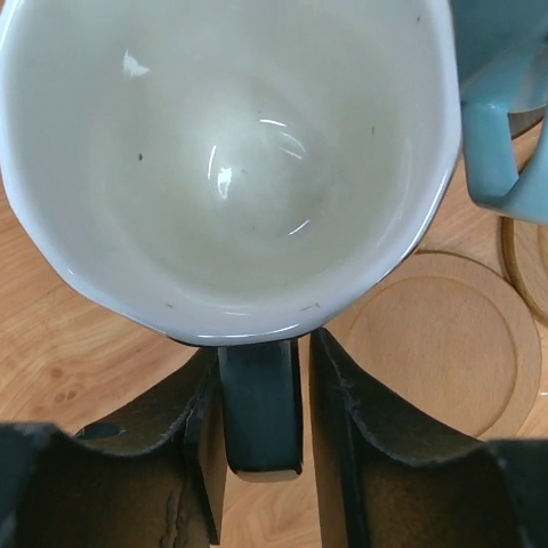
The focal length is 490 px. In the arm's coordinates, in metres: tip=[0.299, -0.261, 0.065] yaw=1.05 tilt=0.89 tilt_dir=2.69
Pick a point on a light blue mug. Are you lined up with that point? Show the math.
Light blue mug: pixel (547, 51)
Spot straight below the gripper: (271, 336)
Gap right in the picture: about 0.060 m
Gap up in the picture: about 0.066 m
Picture right, in the arm's axes = (cos(yaw), sin(yaw)) = (cos(1.05), sin(1.05)) = (0.498, 0.867)
Picture up, in the arm's axes = (-sin(yaw), cos(yaw)) = (-0.867, 0.498)
Move = gap right * picture right + gap up * picture up = 0.060 * (0.498, 0.867) + 0.066 * (-0.867, 0.498) = (-0.027, 0.085) m
Goal = tip + move = (0.299, -0.261) + (-0.027, 0.085) = (0.272, -0.176) m
Distance to move = sqrt((-0.027)^2 + 0.085^2) = 0.089 m
Lined up (within 0.02 m)? 0.089 >= 0.02, so no
